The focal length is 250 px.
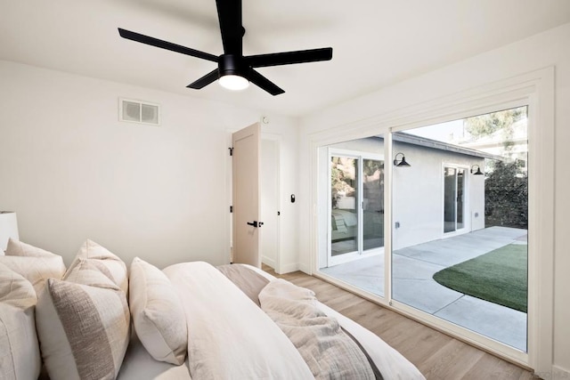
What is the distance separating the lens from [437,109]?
247 cm

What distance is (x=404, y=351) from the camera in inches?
84.6

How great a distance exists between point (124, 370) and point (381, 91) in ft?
10.7

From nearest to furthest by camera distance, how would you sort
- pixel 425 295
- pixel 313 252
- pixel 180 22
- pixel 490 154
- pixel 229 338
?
1. pixel 229 338
2. pixel 180 22
3. pixel 490 154
4. pixel 425 295
5. pixel 313 252

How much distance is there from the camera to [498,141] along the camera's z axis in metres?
2.21

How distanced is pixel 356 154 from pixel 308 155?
75 centimetres

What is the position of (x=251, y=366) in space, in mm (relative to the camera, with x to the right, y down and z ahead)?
(-129, 680, 961)

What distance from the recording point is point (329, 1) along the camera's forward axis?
1.59 meters

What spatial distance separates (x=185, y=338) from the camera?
1.12 metres

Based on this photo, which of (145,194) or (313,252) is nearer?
(145,194)

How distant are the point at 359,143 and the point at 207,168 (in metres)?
2.25

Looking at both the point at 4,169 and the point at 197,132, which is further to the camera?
the point at 197,132

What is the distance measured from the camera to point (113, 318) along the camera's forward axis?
103 cm

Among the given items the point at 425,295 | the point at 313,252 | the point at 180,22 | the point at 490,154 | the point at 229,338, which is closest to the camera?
the point at 229,338

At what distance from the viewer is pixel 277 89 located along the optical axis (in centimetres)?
205

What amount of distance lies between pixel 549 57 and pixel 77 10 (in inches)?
132

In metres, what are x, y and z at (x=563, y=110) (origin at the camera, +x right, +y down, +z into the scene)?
(2.00, -0.57, 1.79)

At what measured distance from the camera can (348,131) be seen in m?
3.38

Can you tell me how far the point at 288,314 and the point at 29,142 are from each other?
2.94 m

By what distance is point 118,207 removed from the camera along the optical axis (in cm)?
282

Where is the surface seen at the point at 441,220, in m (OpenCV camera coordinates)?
(1.76, 0.34, 2.80)

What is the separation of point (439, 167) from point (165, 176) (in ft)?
10.5

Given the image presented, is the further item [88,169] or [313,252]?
[313,252]
